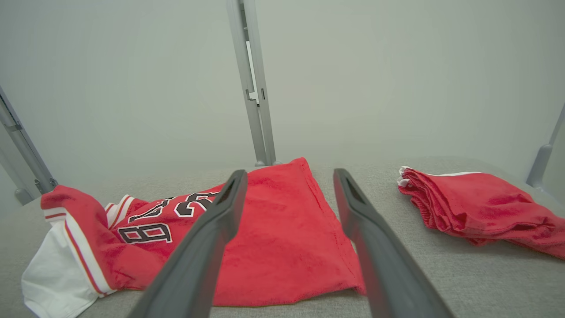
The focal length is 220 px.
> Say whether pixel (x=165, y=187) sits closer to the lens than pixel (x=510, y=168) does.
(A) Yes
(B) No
A
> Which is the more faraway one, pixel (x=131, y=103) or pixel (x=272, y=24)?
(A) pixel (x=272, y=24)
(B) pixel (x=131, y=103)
B
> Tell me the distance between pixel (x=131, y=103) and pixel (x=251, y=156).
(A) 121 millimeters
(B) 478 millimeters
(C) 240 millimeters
B
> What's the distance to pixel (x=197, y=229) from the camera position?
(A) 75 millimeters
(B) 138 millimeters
A
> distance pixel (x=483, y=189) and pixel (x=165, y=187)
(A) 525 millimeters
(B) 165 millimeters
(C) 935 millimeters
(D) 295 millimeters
A
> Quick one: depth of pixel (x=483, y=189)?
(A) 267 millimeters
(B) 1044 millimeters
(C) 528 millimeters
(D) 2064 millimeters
A
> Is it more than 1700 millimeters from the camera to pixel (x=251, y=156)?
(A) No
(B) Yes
A
